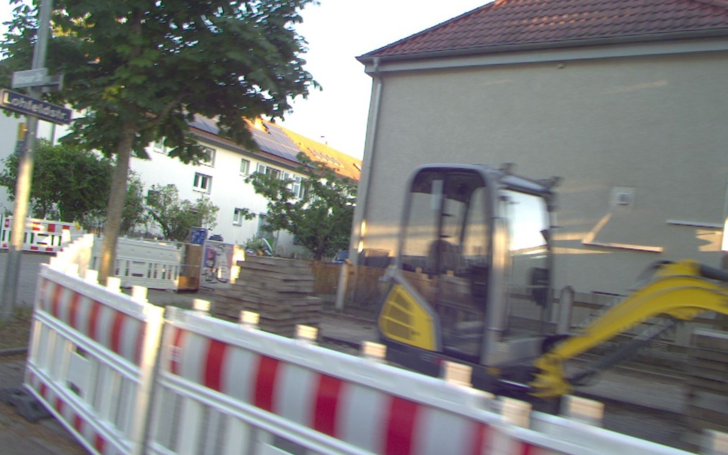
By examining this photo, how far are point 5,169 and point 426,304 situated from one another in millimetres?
23312

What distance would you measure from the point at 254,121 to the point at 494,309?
764cm

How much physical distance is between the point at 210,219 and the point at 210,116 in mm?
19716

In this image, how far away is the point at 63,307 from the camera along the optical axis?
4.10 metres

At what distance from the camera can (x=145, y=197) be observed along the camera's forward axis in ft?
82.8

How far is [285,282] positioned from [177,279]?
681 centimetres

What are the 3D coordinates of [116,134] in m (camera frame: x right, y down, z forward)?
(-3.37, -1.21, 7.70)

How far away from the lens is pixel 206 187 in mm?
28296

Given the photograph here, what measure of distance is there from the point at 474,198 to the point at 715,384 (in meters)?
2.71

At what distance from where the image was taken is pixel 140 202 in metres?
22.3

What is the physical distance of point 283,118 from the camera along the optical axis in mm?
8913

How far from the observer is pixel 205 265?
1343 cm

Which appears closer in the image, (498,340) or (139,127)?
(498,340)

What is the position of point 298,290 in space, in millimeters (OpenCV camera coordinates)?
(-868, 814, 7238)

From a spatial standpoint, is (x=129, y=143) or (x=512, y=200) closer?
(x=512, y=200)

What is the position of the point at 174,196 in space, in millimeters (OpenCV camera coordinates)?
(-9013, -1354, 26507)

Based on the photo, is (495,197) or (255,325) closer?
(495,197)

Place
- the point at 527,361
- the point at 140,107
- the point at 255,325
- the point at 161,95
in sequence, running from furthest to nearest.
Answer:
the point at 161,95
the point at 140,107
the point at 255,325
the point at 527,361

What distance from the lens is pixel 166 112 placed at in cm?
815

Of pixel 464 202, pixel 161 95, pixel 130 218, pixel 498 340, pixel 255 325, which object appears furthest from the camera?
pixel 130 218

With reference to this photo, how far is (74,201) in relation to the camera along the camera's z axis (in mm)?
18552

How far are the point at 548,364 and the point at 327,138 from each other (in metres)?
40.4

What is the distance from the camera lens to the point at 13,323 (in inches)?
262
